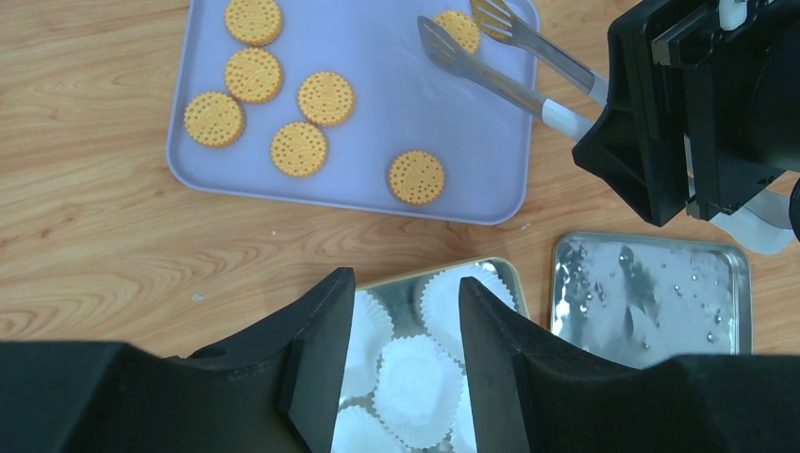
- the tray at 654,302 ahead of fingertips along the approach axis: 11.0 cm.
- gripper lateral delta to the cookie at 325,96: Left by 7.4 cm.
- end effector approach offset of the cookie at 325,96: 23.1 cm.
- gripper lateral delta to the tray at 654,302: Right by 22.6 cm.
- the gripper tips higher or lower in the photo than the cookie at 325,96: Lower.
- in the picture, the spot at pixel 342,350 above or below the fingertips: Below.
